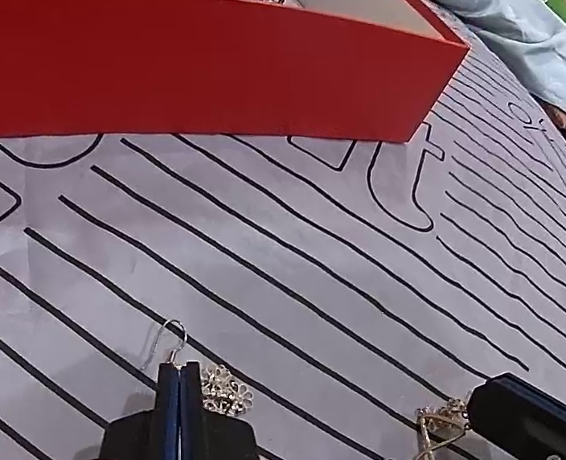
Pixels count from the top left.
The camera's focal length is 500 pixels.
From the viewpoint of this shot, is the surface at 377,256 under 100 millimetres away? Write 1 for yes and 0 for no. 0
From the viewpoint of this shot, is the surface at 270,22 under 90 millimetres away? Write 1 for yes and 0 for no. 0
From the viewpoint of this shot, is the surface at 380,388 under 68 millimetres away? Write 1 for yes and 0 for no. 0
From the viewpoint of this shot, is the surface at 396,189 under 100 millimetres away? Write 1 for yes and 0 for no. 0
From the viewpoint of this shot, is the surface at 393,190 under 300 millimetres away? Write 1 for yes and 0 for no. 1
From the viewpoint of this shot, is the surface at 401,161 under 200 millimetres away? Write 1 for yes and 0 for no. 0
